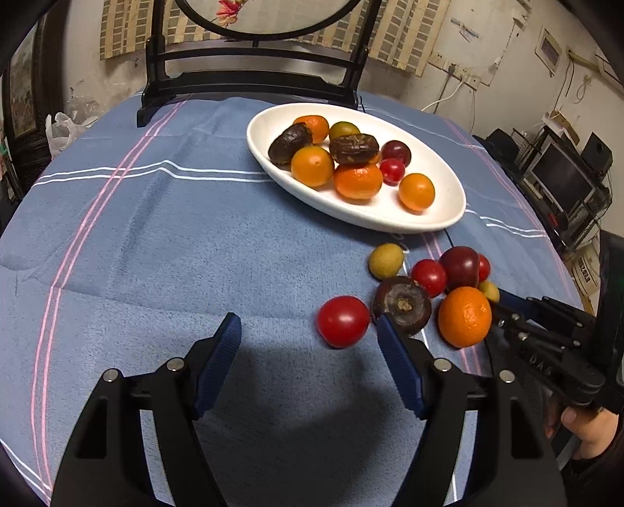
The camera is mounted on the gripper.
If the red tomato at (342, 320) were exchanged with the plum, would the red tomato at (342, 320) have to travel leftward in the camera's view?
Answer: no
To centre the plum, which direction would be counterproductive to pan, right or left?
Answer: left
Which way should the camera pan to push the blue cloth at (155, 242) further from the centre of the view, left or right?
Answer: right
